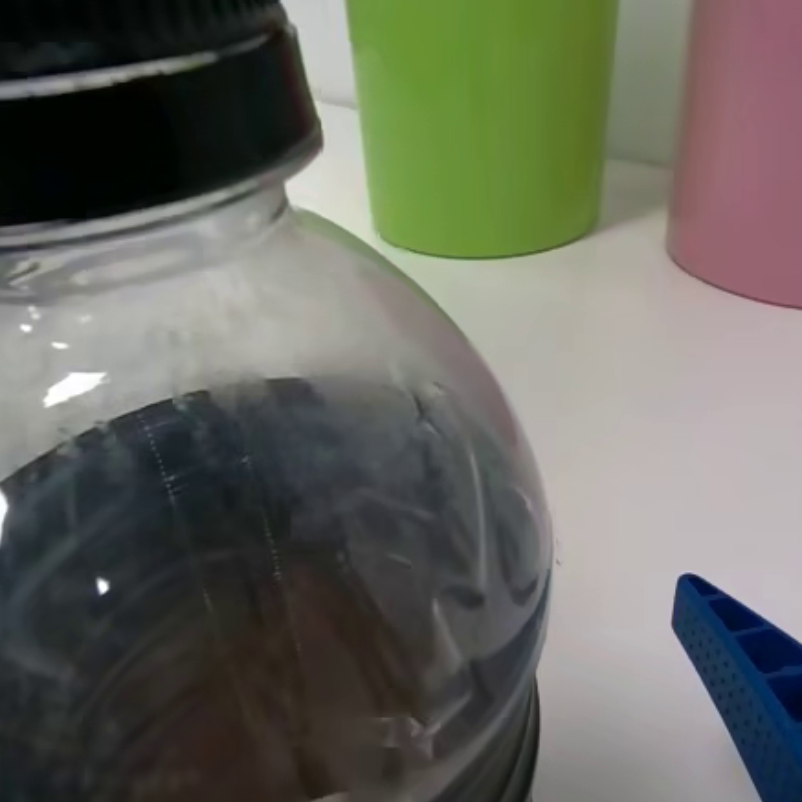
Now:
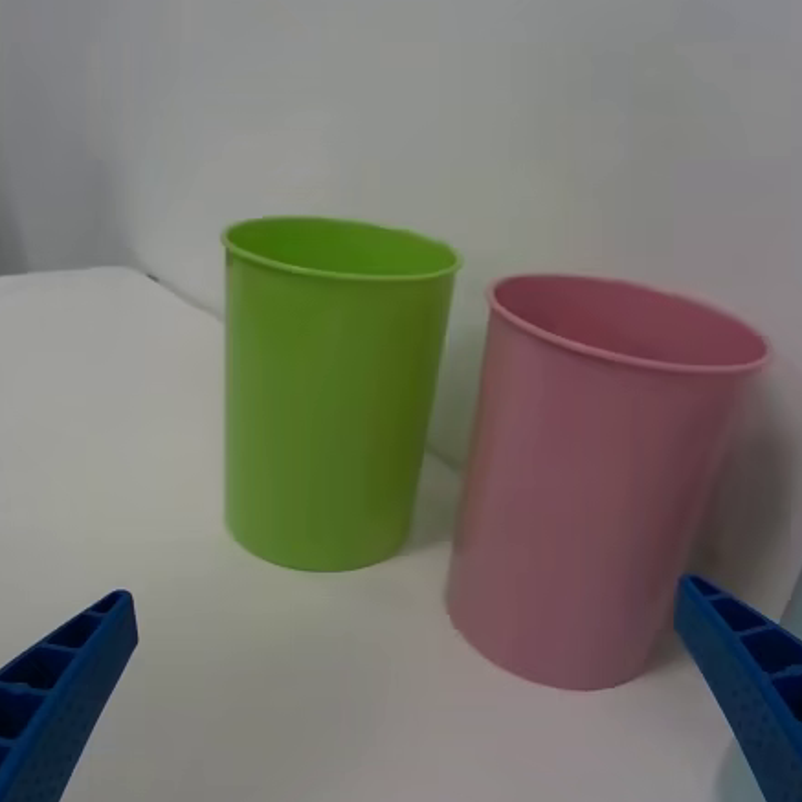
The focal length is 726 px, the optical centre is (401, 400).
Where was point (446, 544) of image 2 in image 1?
[645, 218]
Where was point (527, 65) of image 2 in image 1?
out of view
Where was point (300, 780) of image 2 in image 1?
[575, 432]
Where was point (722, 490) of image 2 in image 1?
out of view
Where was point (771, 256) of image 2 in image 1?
out of view
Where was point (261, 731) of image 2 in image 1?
[505, 395]
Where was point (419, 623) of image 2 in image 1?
[649, 283]
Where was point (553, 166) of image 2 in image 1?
out of view
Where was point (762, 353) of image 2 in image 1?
out of view
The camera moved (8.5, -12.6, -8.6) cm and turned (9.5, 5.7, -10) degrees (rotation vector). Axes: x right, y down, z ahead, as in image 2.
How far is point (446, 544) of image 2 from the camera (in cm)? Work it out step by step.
In image 1: (645, 218)
Lens distortion: small
Without the rotation = (645, 218) rotated by (-9.5, -5.7, 10) degrees = (579, 381)
Disparity in y = 381 - 544 = -163 px
Pixels from centre = 381 - 400 = -19 px
Depth = (focal length × move down - pixels from centre × move ahead) / disparity = (726 × (-12.6) - (-19) × (-8.6)) / (-163) = (-9147.6 - 163.4) / (-163) = -9311 / (-163) = 57.1 cm
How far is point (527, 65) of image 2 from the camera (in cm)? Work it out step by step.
In image 1: out of view, so can't triangulate
Estimated depth ≈ 53.1 cm
